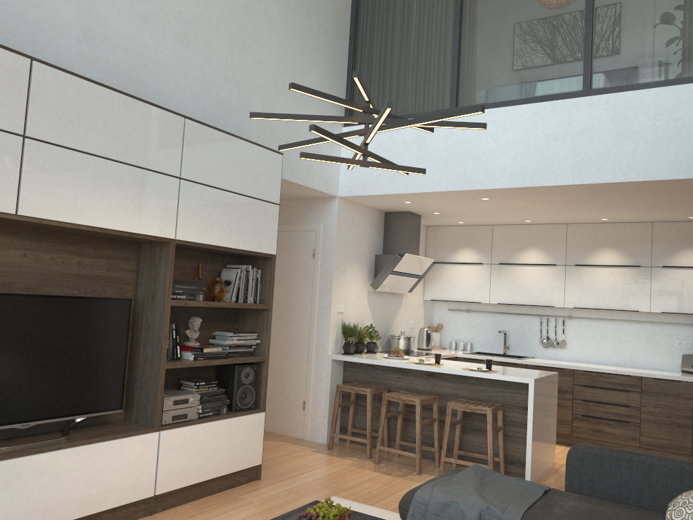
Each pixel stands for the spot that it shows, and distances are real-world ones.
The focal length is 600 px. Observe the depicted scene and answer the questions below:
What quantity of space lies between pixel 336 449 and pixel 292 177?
2531mm

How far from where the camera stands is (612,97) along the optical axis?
464cm

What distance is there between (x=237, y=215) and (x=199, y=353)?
99 centimetres

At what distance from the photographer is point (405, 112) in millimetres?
5669

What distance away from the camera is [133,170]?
3.49 metres

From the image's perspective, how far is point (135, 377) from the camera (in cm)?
383

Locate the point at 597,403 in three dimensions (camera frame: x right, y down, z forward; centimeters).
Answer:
(258, 148, 617)

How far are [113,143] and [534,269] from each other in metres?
5.01

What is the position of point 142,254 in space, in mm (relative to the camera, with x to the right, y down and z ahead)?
(-1324, -33, 3894)

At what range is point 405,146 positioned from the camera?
18.3ft

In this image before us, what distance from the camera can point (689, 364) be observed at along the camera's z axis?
611 cm

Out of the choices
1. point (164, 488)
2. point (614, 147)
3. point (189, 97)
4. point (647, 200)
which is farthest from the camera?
point (647, 200)

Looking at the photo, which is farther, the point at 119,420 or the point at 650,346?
the point at 650,346

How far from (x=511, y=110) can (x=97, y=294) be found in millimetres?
3557

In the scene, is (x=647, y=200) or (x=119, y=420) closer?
(x=119, y=420)

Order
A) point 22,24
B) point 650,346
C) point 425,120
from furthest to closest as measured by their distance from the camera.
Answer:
point 650,346, point 22,24, point 425,120

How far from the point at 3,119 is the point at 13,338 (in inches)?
43.8

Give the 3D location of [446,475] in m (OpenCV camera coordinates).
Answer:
(0.58, 1.23, 3.44)

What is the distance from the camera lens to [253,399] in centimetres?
446

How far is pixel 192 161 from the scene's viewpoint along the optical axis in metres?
3.88

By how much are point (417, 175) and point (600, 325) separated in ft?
9.76

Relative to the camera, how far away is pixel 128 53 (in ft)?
12.7

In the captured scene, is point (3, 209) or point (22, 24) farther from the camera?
point (22, 24)
